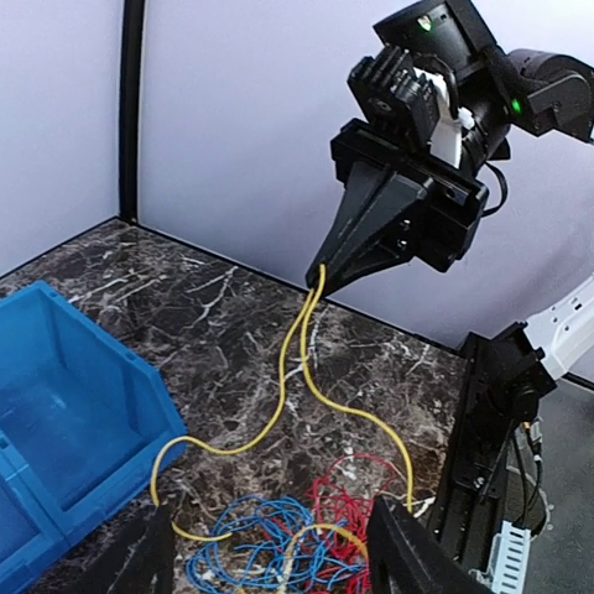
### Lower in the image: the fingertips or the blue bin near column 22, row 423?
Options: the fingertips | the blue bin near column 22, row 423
the fingertips

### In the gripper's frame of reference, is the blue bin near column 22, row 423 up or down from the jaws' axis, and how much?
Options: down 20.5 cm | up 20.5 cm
down 20.5 cm

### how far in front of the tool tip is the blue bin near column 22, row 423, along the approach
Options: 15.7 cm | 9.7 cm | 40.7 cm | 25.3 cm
25.3 cm

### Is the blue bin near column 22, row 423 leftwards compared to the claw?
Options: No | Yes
Yes

